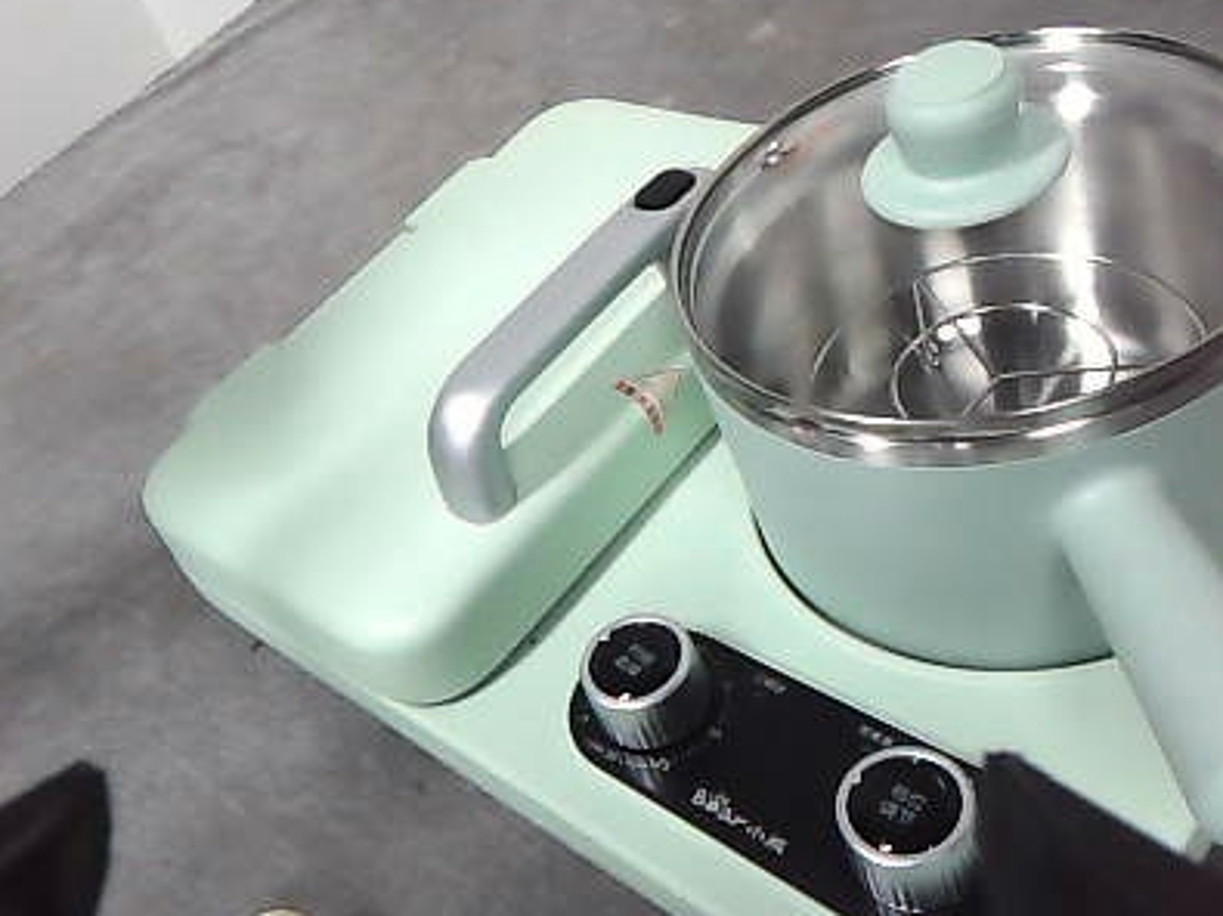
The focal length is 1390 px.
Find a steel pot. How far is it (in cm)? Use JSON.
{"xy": [995, 295], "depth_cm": 36.4}
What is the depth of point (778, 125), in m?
0.39
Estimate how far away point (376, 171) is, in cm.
77.2
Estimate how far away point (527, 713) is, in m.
0.41
